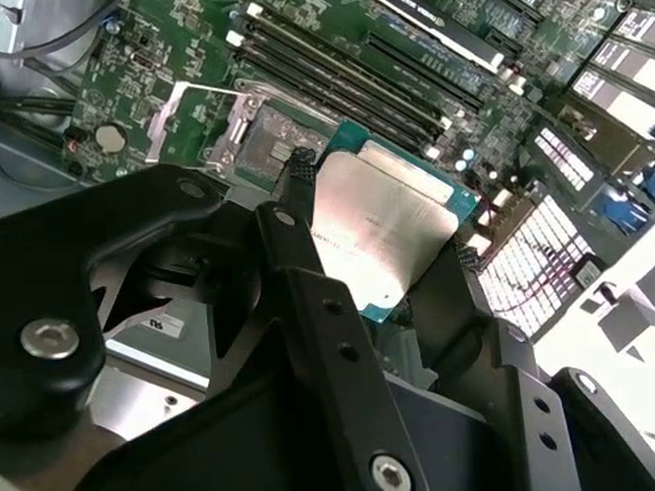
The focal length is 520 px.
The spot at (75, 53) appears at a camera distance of 0.360 metres.
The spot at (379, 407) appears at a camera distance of 0.071 metres.
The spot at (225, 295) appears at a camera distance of 0.107 metres.
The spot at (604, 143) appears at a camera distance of 0.279 metres.
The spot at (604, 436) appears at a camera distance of 0.097 metres.
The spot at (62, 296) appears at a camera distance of 0.070 metres.
